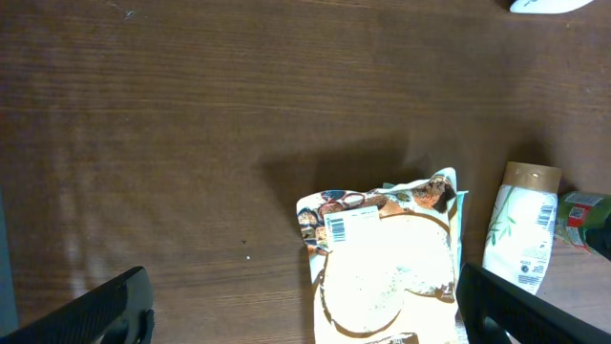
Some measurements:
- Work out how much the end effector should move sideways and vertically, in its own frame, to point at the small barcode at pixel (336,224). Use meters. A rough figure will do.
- 0.03 m to the right and 0.09 m down
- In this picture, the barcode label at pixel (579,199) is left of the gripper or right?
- Right
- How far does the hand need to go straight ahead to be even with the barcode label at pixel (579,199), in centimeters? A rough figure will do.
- 22 cm
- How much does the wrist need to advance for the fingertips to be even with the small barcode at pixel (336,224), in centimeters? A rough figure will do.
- 16 cm
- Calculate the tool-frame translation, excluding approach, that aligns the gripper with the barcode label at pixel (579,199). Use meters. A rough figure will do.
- 0.30 m to the right and 0.10 m down
